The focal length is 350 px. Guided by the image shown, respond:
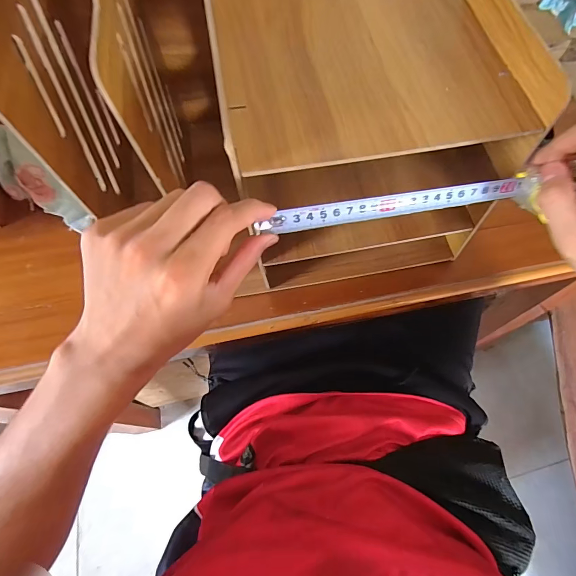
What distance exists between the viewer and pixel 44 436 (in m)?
0.235

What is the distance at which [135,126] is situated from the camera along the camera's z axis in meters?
0.302

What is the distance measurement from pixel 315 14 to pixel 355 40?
4.8cm

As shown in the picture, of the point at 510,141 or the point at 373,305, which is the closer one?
the point at 510,141

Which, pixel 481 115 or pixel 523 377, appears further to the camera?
pixel 523 377

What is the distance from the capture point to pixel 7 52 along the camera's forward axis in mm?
292

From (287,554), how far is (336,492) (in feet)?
0.306

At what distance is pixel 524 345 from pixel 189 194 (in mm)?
1170

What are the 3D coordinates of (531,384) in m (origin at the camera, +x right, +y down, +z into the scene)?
(0.766, 0.301, 1.005)

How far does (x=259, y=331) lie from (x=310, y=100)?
24.2 centimetres

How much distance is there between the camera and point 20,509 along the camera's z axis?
24.1cm

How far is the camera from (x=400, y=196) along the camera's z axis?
0.257m

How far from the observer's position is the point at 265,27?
311 mm

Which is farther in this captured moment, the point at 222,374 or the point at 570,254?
the point at 222,374

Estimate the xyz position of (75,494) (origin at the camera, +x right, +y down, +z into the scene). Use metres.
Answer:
(-0.160, 0.160, 0.287)

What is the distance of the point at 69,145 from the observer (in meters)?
0.347

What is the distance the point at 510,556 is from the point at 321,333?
31.7 cm

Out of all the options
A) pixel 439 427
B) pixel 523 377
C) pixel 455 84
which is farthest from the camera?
pixel 523 377

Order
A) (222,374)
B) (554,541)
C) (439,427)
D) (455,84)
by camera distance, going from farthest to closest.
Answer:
(554,541) → (222,374) → (439,427) → (455,84)

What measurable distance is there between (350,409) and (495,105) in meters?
0.328

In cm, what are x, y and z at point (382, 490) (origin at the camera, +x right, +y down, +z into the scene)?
(9.1, 19.2, 31.8)

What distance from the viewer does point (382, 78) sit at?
0.279 meters

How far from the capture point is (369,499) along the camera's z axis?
0.308 meters
